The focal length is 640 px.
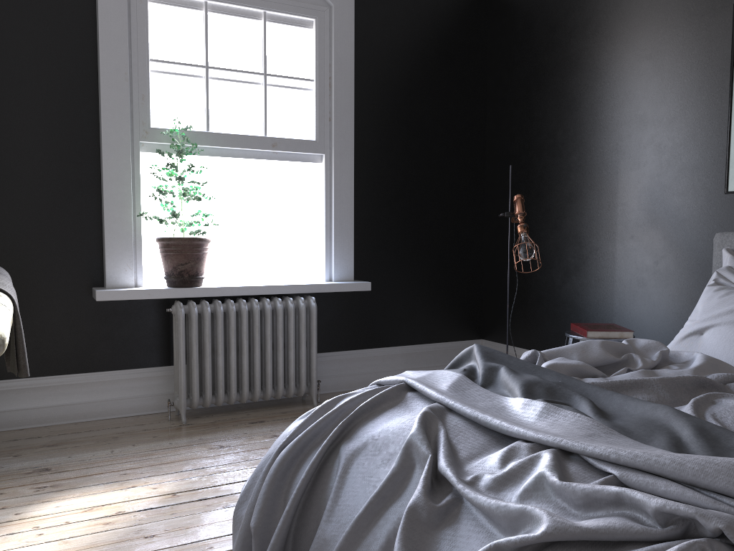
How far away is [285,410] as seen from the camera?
4628mm

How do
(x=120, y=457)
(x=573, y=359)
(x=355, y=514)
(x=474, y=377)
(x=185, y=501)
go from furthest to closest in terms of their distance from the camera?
(x=120, y=457) → (x=185, y=501) → (x=573, y=359) → (x=474, y=377) → (x=355, y=514)

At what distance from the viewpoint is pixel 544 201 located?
16.8ft

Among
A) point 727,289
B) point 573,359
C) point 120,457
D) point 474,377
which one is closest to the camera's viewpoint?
point 474,377

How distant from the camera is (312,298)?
15.4ft

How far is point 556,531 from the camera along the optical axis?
132 centimetres

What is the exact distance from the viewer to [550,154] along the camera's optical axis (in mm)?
5028

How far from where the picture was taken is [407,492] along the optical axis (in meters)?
1.81

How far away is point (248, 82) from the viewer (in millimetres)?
4636

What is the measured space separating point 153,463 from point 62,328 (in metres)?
1.32

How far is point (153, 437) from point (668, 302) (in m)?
3.41

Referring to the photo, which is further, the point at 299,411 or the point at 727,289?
the point at 299,411

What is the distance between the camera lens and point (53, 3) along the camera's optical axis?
13.5 ft

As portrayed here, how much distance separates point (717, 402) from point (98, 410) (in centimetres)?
377

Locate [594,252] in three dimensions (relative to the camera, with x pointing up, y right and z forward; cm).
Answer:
(26, 167, 466)

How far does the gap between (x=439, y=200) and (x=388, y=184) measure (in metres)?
0.53

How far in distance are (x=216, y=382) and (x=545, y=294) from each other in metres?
2.66

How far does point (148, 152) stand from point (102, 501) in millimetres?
2392

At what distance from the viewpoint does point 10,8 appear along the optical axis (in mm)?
3996

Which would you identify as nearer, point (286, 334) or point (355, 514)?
point (355, 514)

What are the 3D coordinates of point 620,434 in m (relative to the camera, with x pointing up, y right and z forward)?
(-0.40, 0.69, 1.74)

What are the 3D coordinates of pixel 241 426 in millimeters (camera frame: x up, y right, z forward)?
(-923, -835, 4243)

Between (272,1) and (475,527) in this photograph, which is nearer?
(475,527)
